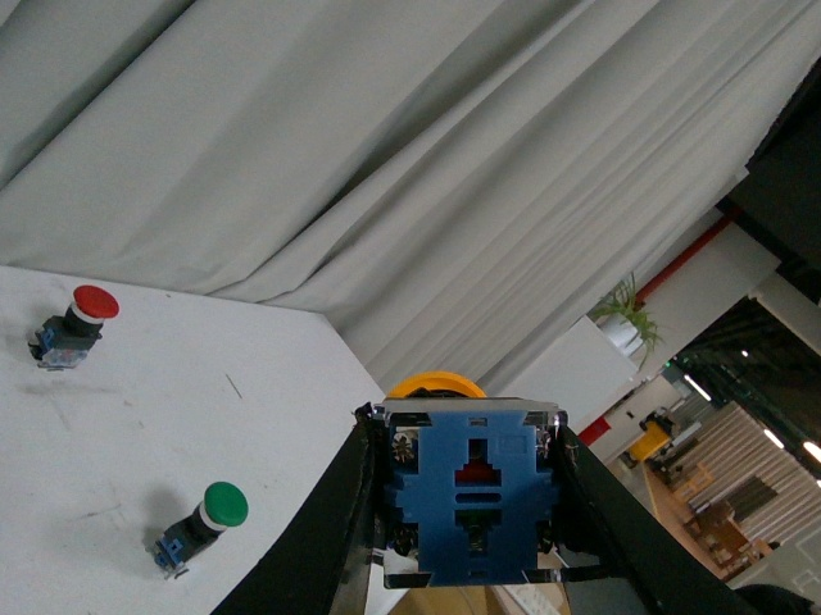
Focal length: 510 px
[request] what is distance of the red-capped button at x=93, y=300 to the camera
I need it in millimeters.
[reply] ~442 mm
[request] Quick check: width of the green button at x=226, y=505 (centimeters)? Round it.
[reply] ~3 cm
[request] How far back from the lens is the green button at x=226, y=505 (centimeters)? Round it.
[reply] ~38 cm
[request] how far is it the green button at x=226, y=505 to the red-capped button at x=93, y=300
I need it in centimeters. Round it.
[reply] ~22 cm
